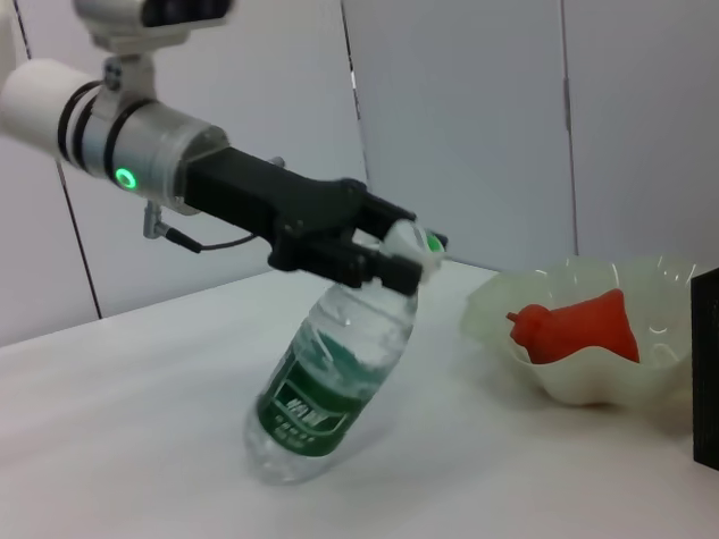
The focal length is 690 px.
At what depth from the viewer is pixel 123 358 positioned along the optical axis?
71.6 centimetres

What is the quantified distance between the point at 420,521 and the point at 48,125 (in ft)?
1.012

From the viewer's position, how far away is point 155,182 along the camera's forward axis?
1.287 feet

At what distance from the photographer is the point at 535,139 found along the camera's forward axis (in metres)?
0.695

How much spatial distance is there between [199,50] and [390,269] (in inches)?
24.58

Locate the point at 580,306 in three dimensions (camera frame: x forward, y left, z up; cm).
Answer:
(47.9, -15.4, -2.6)

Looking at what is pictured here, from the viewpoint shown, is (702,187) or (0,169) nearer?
(702,187)

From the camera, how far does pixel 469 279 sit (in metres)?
0.794

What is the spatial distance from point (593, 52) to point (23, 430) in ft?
1.910

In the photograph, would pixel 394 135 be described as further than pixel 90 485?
Yes

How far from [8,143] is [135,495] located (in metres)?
0.519

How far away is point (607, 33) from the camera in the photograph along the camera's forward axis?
1.926ft

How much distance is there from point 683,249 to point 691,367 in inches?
7.64

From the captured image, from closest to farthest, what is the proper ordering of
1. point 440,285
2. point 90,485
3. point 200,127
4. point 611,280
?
point 200,127, point 90,485, point 611,280, point 440,285

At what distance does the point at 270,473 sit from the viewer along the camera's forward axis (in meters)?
0.438

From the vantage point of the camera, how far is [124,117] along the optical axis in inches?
15.48

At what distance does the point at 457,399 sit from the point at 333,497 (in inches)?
5.39

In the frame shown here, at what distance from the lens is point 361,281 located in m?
0.371

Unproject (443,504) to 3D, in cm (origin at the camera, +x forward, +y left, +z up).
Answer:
(39.0, -4.8, -13.3)

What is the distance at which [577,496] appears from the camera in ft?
1.241

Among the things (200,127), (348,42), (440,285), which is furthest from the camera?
(348,42)

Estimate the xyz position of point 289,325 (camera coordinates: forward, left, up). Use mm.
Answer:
(742, 76, -60)
